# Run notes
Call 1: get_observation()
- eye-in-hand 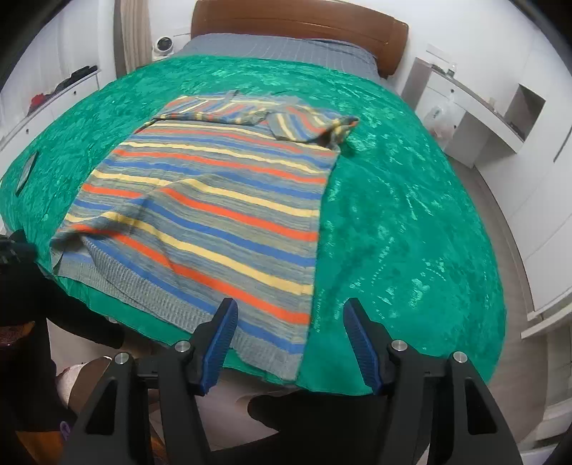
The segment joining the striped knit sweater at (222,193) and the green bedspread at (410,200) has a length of 29 cm.
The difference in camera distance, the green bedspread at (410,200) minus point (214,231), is 9 cm.
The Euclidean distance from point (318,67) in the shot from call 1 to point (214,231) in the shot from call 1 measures 108 cm.
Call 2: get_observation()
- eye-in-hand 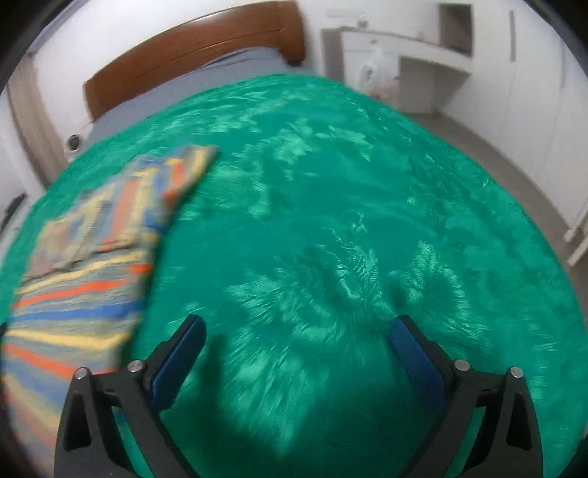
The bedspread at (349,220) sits 13 cm from the camera.
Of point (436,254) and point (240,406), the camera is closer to point (240,406).
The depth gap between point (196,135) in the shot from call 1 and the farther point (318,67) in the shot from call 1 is 50 cm.
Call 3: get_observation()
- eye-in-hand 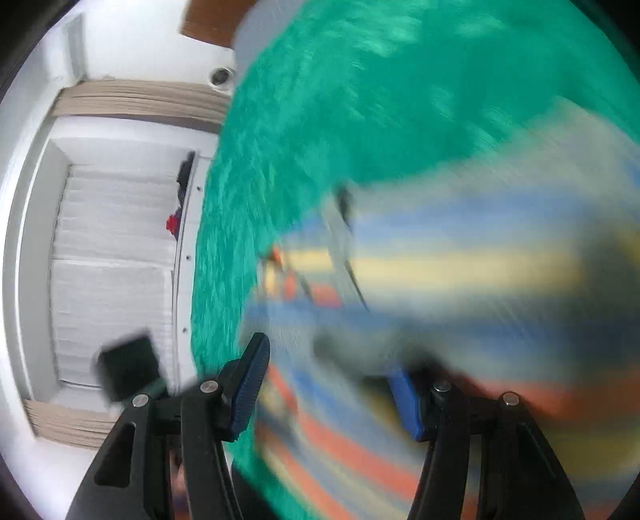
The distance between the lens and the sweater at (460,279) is 8 cm.
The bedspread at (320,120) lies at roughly 17 cm from the camera.
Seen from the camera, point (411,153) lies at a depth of 10 cm.
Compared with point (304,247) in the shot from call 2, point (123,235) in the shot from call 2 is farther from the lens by 3 cm.
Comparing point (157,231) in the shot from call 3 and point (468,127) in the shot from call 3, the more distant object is point (157,231) in the shot from call 3.
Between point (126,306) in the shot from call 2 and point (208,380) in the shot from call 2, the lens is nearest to point (208,380) in the shot from call 2.
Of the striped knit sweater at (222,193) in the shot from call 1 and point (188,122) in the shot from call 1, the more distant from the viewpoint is point (188,122) in the shot from call 1.
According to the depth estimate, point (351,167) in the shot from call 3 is 14 cm from the camera.
